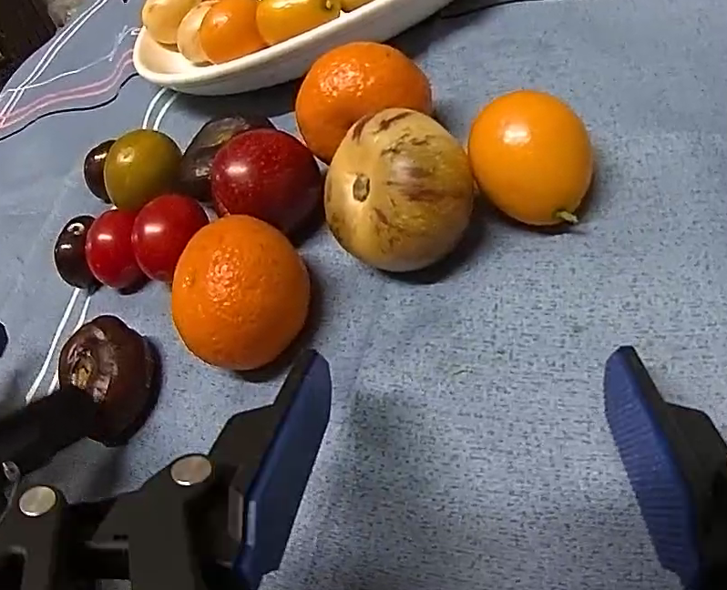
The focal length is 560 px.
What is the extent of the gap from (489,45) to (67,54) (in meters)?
0.487

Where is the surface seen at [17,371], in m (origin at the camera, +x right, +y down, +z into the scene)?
(-0.168, 0.041, 0.232)

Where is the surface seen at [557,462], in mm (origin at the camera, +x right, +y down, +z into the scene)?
(42, 39, 117)

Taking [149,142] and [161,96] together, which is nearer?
[149,142]

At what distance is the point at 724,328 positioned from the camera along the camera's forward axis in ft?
0.368

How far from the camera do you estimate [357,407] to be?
146mm

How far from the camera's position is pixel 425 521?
124 millimetres

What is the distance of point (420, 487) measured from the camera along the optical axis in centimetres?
12.9

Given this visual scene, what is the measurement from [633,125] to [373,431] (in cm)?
12.0

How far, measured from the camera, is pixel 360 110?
0.166 metres

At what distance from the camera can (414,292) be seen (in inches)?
6.24

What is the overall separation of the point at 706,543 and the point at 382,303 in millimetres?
113

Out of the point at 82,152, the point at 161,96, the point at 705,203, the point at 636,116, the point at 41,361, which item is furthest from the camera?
the point at 82,152

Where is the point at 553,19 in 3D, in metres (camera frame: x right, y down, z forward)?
(0.074, -0.111, 0.196)

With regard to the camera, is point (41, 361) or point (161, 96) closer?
point (41, 361)

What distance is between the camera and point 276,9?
0.229m

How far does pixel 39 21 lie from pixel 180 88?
5.180 ft

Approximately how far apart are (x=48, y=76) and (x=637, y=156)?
54.7 cm

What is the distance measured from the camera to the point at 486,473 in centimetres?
12.3

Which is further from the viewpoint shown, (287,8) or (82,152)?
(82,152)

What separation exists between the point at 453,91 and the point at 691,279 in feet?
0.386

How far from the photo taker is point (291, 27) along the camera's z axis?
0.753 feet

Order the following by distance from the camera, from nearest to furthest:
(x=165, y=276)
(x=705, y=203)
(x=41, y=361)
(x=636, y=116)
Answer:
(x=705, y=203)
(x=636, y=116)
(x=165, y=276)
(x=41, y=361)
